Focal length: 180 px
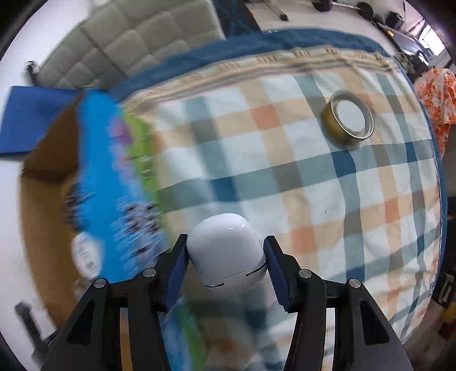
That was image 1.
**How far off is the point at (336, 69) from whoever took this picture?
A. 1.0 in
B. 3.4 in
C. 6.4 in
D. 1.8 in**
C. 6.4 in

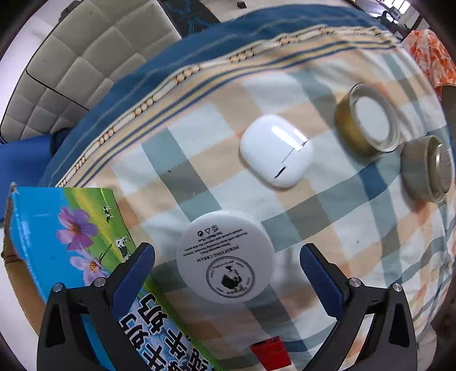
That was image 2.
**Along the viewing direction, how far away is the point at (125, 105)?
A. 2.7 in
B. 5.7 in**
B. 5.7 in

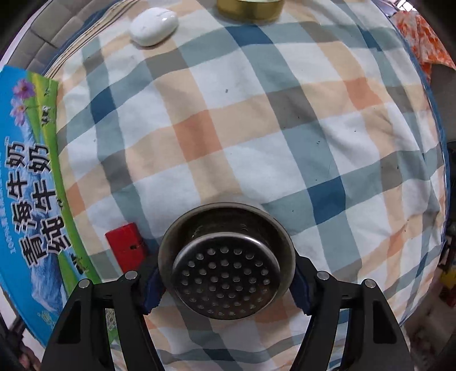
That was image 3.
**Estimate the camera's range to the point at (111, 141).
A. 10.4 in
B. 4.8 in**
B. 4.8 in

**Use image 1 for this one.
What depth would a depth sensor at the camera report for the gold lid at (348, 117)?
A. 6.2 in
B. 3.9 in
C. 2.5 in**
A. 6.2 in

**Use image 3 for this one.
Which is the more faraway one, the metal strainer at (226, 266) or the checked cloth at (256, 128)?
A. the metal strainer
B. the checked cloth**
B. the checked cloth

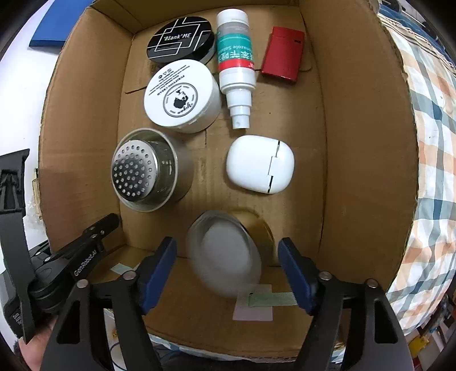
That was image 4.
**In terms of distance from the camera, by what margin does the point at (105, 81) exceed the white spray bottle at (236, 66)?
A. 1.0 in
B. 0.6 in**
A. 1.0 in

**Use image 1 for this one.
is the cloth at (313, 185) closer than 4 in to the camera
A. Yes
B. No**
B. No

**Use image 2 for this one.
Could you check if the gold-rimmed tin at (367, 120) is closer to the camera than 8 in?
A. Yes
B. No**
A. Yes

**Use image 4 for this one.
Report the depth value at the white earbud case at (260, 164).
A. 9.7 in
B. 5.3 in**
B. 5.3 in

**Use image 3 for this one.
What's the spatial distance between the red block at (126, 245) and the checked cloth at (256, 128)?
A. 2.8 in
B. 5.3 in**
B. 5.3 in

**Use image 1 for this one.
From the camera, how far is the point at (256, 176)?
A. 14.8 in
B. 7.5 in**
B. 7.5 in

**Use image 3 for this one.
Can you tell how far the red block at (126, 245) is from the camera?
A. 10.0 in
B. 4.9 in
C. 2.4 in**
B. 4.9 in

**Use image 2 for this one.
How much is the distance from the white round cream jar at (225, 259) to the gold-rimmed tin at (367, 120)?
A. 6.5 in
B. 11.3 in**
A. 6.5 in

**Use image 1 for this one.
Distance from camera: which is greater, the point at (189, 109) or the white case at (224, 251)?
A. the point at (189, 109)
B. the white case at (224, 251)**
A. the point at (189, 109)

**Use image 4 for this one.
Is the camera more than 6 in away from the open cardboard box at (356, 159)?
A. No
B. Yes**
A. No

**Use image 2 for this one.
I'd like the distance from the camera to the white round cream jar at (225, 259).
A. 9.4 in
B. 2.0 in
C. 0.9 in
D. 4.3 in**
D. 4.3 in

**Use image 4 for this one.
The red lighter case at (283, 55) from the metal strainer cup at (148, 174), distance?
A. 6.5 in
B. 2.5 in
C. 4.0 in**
A. 6.5 in

